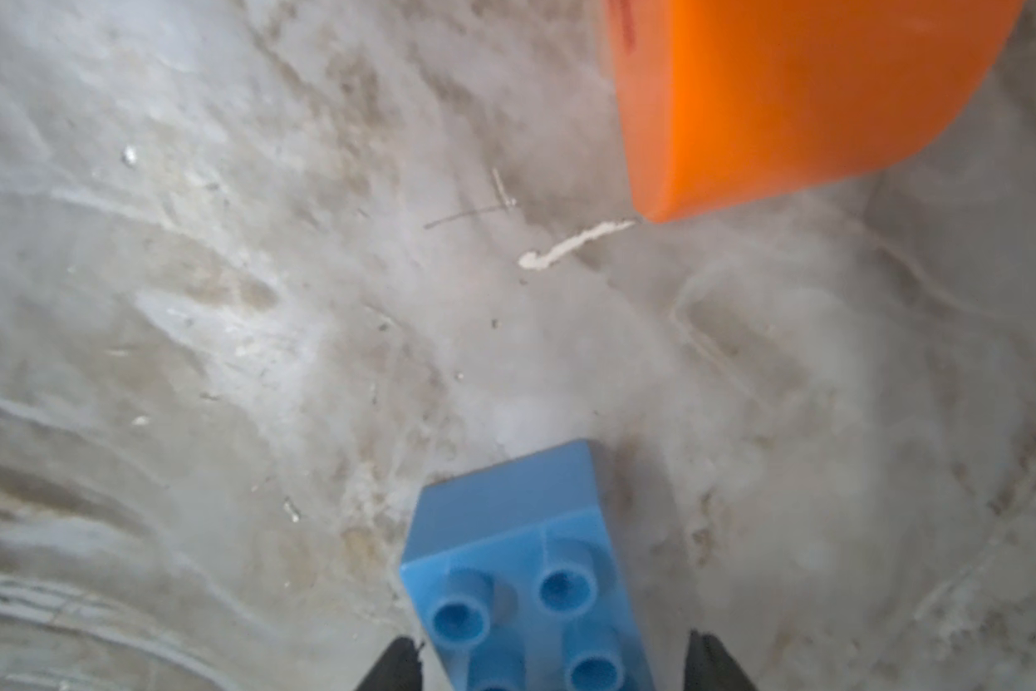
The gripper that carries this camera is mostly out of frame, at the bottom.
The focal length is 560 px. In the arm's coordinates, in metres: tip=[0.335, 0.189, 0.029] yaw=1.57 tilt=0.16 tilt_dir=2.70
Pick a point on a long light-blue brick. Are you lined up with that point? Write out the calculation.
Long light-blue brick: at (537, 658)
Going straight down, the gripper lands at: (561, 665)
Offset right in the image ≈ -0.004 m
Offset up in the image ≈ 0.006 m
Image right, in the arm's axes = (cos(yaw), sin(yaw)) = (cos(1.57), sin(1.57)) = (0.001, 1.000)
Image up, in the arm's axes = (-sin(yaw), cos(yaw)) = (-1.000, 0.001)
Move = offset right × image right + offset up × image up = -0.004 × (0.001, 1.000) + 0.006 × (-1.000, 0.001) = (-0.006, -0.004) m
Goal = tip + move = (0.335, 0.189) + (-0.006, -0.004) = (0.329, 0.185) m
Distance to move = √((-0.006)² + (-0.004)²) = 0.007 m
Lined up (within 0.02 m)? 0.007 < 0.02, so yes
